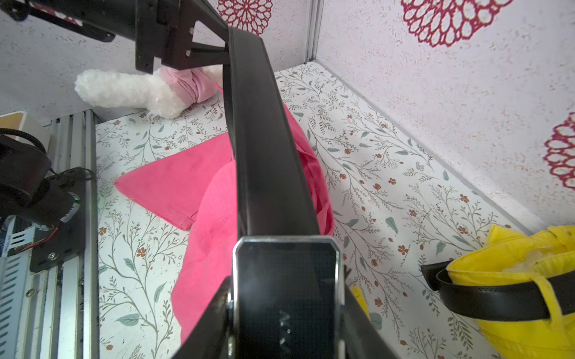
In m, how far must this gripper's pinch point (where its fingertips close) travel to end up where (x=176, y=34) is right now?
0.21

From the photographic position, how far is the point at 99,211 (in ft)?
1.28

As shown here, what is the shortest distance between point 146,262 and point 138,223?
78 mm

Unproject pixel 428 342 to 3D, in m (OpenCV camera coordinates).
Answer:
(0.207, 0.226, 0.290)

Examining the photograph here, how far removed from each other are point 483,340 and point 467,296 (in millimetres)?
107

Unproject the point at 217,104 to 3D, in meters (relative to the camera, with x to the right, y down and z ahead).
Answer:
(-0.196, -0.193, 0.586)

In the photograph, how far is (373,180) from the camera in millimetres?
449

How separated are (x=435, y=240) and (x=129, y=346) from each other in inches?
20.45

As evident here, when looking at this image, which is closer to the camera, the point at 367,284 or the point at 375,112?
the point at 367,284

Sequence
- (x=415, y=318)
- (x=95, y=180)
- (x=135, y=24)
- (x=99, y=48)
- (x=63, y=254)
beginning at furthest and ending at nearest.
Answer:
(x=99, y=48) → (x=95, y=180) → (x=63, y=254) → (x=415, y=318) → (x=135, y=24)

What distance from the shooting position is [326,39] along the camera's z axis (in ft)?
2.33

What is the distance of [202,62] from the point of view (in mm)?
214

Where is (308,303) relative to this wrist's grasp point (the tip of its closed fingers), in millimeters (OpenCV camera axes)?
(8, -9, -25)

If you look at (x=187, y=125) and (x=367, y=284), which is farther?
(x=187, y=125)

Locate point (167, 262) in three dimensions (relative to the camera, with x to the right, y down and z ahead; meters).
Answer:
(-0.200, 0.139, 0.342)

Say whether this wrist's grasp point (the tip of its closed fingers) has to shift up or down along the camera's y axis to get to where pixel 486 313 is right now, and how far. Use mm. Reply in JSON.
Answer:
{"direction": "down", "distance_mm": 104}

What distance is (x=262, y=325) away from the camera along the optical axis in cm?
6.8

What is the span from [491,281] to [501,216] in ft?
0.77

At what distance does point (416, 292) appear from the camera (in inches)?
12.85

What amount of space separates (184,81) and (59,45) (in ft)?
0.91

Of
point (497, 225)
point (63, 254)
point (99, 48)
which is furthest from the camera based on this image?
point (99, 48)

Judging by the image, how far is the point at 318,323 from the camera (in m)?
0.07

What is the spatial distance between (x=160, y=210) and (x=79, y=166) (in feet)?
0.74

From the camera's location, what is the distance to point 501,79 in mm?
377

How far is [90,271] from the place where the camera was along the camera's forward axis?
0.33 metres

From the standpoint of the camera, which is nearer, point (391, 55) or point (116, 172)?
point (116, 172)

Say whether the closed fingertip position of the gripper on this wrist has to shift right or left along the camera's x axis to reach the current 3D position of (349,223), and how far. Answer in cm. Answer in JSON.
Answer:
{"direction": "right", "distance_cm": 12.5}
